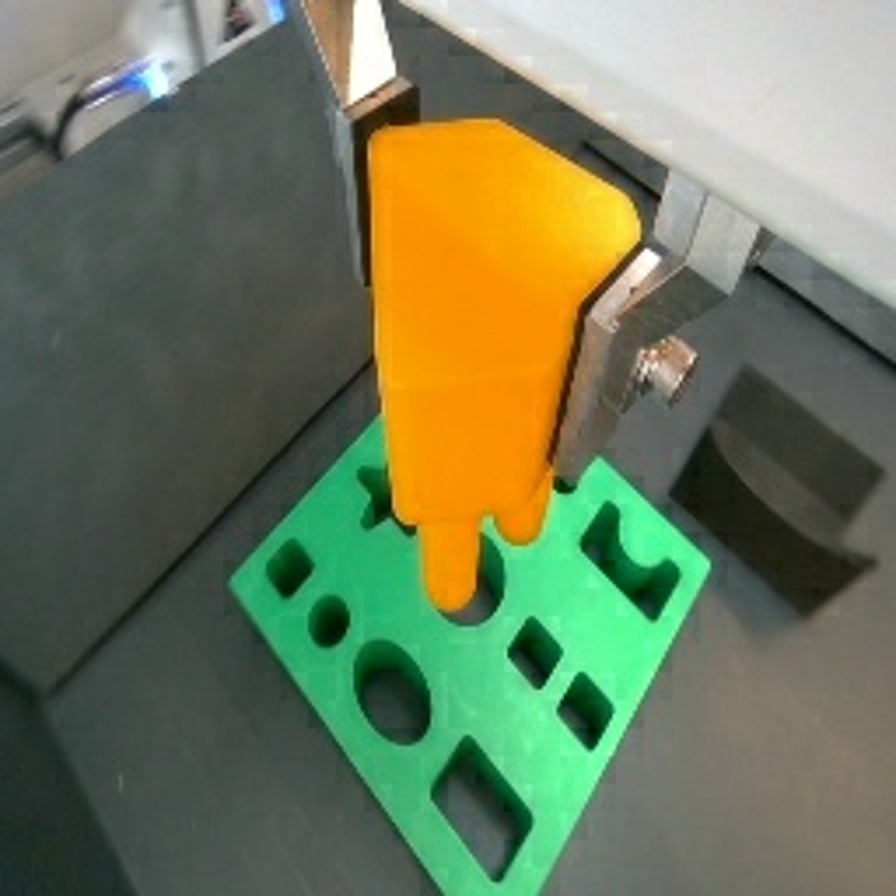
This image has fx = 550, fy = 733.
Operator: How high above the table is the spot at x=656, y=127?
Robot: Approx. 13.6 in.
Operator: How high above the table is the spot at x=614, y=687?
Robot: Approx. 2.0 in.
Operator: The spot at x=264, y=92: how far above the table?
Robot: Approx. 5.6 in.
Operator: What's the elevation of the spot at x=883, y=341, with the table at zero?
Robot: Approx. 0.0 in.
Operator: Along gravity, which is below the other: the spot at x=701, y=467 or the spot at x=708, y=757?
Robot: The spot at x=708, y=757.
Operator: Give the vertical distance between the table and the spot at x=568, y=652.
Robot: Approx. 2.0 in.
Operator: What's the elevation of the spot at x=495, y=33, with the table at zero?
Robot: Approx. 13.6 in.
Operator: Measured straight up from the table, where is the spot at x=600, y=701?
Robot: Approx. 1.6 in.
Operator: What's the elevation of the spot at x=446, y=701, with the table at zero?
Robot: Approx. 1.9 in.
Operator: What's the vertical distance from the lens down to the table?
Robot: Approx. 15.3 in.
